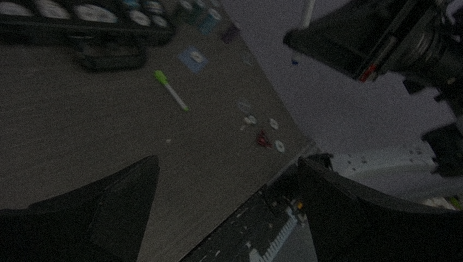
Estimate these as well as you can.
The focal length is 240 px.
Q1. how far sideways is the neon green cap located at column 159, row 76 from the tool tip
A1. About 15.3 cm left.

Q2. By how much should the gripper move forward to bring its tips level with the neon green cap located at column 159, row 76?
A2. 33.9 cm ahead.

